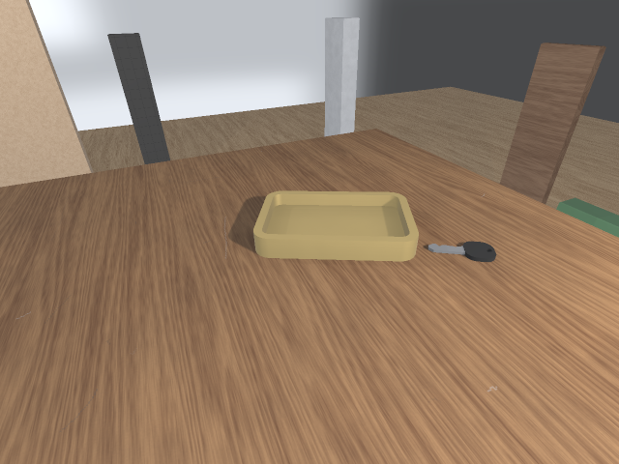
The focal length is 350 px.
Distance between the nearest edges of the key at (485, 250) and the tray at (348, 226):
1cm
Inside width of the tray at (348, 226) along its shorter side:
6cm
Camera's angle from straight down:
58°
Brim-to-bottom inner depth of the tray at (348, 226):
1cm
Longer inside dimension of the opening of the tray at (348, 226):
10cm
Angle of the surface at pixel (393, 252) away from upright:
0°
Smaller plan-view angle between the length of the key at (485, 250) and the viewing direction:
80°
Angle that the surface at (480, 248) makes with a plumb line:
90°
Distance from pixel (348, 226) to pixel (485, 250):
9cm
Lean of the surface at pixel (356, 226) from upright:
90°
